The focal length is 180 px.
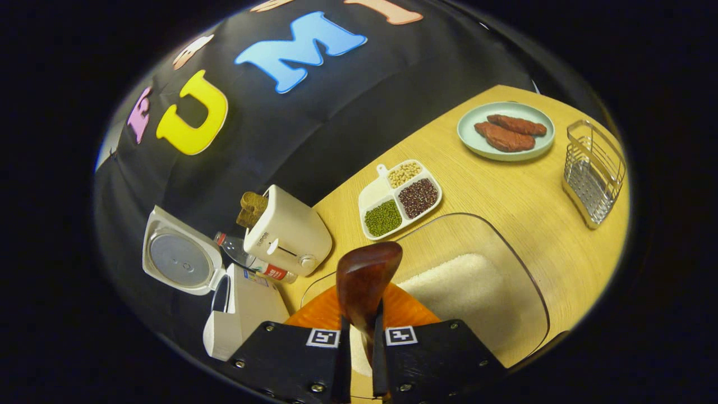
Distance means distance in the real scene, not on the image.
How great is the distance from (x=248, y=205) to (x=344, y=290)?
31.6 centimetres

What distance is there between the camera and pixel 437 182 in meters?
0.303

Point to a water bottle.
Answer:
(253, 261)

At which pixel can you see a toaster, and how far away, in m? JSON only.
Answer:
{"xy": [288, 236], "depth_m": 0.280}

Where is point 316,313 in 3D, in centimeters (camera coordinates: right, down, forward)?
(-2.6, 7.2, 8.7)

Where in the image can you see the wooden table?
(521, 190)

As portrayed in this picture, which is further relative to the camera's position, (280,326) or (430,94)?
(430,94)

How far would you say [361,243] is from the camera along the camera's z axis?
0.330 meters

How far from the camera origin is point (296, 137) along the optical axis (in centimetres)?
48.0

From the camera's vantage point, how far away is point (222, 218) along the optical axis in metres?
0.551

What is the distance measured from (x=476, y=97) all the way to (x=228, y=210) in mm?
949

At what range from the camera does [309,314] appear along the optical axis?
0.279 ft

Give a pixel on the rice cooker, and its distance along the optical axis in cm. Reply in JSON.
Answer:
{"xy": [240, 313], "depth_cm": 18.1}

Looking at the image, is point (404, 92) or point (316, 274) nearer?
point (316, 274)

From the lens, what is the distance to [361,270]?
0.229ft

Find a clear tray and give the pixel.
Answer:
(518,265)

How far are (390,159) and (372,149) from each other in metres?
0.119

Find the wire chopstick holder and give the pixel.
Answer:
[594, 171]

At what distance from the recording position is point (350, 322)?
8.3 centimetres

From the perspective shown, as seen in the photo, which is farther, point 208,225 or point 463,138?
point 208,225

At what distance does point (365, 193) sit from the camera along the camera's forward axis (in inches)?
15.81

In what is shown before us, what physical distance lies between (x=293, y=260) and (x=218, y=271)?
0.233 meters

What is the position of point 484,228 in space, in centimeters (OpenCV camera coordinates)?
(16.2, 3.4, 19.5)
